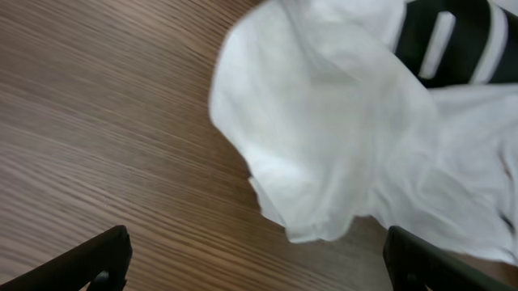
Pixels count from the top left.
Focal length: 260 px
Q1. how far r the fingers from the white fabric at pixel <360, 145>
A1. Approximately 13.9cm

